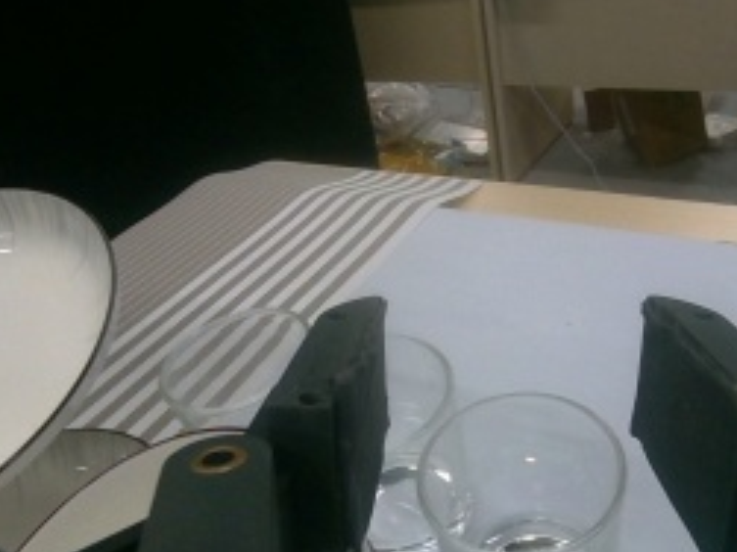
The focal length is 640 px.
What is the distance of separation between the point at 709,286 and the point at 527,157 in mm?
1755

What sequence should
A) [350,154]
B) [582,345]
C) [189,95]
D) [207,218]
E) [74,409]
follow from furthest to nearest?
[350,154]
[189,95]
[207,218]
[582,345]
[74,409]

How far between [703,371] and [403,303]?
1.262 ft

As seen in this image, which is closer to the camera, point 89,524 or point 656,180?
point 89,524

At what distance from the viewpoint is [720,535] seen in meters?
0.07

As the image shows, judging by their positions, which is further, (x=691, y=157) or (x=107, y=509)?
(x=691, y=157)

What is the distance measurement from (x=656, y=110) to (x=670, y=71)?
31.5cm

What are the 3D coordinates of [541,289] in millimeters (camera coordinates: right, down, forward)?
(122, 9, 437)

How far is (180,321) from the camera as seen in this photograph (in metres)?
0.51

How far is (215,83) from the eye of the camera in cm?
124.6

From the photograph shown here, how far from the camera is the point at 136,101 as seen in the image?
3.674ft

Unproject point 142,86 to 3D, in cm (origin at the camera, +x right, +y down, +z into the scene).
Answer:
(-36.7, -31.2, 112.6)

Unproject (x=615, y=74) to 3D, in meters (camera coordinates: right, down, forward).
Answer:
(0.656, -0.535, 1.645)

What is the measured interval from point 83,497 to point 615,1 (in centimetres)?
167.5

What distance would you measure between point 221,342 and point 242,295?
180 mm

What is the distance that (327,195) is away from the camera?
2.096 ft

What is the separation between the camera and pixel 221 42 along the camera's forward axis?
1241 millimetres

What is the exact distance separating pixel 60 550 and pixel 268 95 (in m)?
1.24

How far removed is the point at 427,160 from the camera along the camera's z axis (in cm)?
216.7

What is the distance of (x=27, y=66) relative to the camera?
3.207 ft

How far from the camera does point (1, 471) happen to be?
262mm

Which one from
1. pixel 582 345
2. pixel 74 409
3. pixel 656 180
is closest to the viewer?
pixel 74 409
